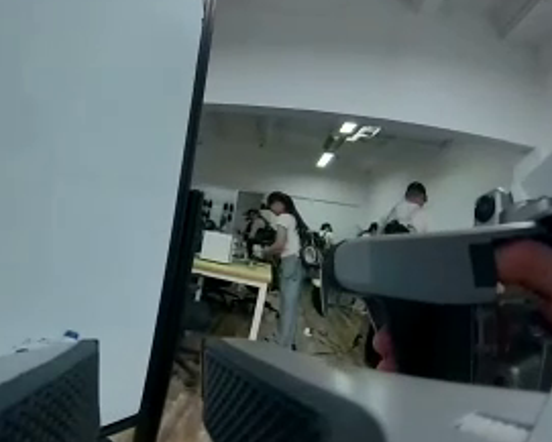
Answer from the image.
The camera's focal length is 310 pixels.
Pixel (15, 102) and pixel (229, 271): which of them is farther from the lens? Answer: Farther: pixel (229, 271)
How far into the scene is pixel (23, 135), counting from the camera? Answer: 0.18 meters or so.
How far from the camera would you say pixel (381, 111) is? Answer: The camera is 2.59 meters from pixel (381, 111).
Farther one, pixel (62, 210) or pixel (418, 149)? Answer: Pixel (418, 149) sits farther back.
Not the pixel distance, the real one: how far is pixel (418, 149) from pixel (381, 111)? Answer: That's roughly 1.81 meters.
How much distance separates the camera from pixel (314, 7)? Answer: Pixel (314, 7) sits about 2.55 meters away.
